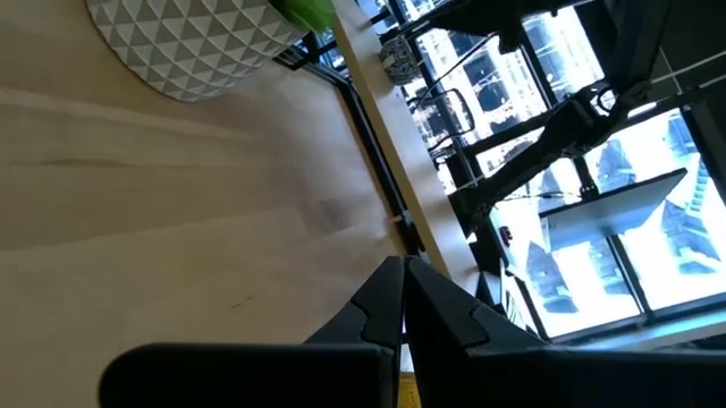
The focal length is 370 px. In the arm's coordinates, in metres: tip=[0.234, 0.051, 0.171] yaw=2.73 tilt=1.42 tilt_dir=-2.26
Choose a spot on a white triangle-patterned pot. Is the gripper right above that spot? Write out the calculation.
White triangle-patterned pot: at (193, 44)
Going straight down, the gripper lands at: (28, 404)
Gap right in the picture ≈ -0.078 m (as if seen from straight overhead; perspective puts the point's pixel right of the landing spot)
Gap up in the picture ≈ 0.218 m
Picture right, in the arm's axes = (cos(yaw), sin(yaw)) = (cos(2.73), sin(2.73)) = (-0.916, 0.400)
Picture up, in the arm's axes = (-sin(yaw), cos(yaw)) = (-0.400, -0.916)
Move = gap right * picture right + gap up * picture up = -0.078 * (-0.916, 0.400) + 0.218 * (-0.400, -0.916) = (-0.016, -0.231) m
Target = tip + move = (0.234, 0.051) + (-0.016, -0.231) = (0.218, -0.180) m
Length of the move = sqrt((-0.016)^2 + (-0.231)^2) = 0.232 m
Lined up (within 0.02 m)? 0.232 >= 0.02, so no
